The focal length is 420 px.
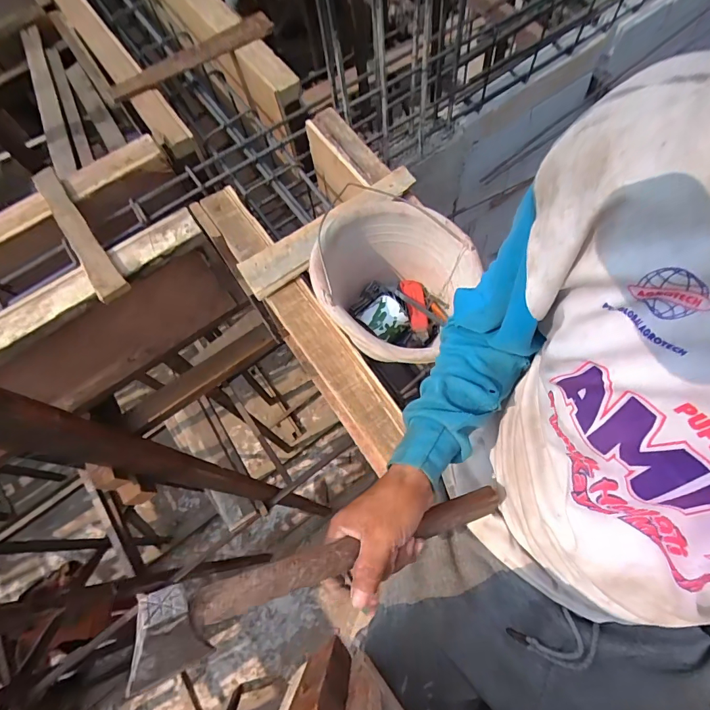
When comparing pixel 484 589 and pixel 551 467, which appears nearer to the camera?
pixel 551 467

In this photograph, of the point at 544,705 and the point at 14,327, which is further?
the point at 14,327

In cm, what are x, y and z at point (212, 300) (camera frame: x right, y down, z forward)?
(-33.7, -13.0, 103.7)

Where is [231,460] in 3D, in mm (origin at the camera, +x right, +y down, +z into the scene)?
(-618, 533, 2162)

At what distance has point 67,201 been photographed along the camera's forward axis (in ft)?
2.817

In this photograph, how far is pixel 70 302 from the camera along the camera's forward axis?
0.804 metres

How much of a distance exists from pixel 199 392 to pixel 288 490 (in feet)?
3.705

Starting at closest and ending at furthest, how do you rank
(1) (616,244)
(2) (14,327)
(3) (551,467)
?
(1) (616,244) → (3) (551,467) → (2) (14,327)

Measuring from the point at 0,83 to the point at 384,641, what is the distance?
250.2 cm

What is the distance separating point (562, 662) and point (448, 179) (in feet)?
4.399

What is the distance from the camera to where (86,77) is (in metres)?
1.741

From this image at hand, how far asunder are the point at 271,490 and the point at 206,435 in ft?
1.681

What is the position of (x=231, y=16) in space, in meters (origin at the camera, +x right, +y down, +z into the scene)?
(-0.341, -0.942, 1.224)

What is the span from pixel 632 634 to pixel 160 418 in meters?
1.084

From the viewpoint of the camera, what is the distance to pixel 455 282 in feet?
2.204

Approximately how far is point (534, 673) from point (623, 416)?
1.230 feet

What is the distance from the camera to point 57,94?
1630mm

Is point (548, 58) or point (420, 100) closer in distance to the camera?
point (420, 100)

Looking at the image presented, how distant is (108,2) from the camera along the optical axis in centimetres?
176.1

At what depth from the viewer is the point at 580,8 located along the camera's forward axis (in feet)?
4.241

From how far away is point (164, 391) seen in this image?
121.8 centimetres

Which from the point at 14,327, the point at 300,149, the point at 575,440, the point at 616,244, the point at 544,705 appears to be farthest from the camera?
the point at 300,149

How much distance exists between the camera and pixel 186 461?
4.027ft
